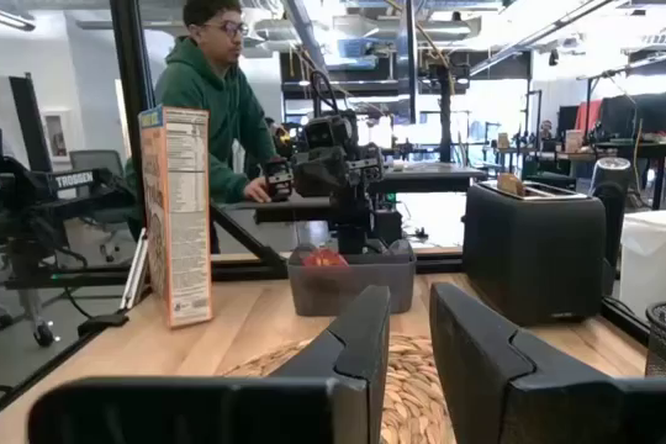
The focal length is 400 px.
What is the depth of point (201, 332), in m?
0.555
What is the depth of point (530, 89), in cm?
549.0
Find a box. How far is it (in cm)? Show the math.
Pixel: (174, 127)
Edge pixels: (173, 107), (177, 325)
Apparent size = sqrt((177 - 173)^2 + (325 - 107)^2) = 218 px
True size ≈ 29.3 cm
Distance = focal length * true size / apparent size = 400 * 29.3 / 218 = 53.8 cm
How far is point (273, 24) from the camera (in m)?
5.062
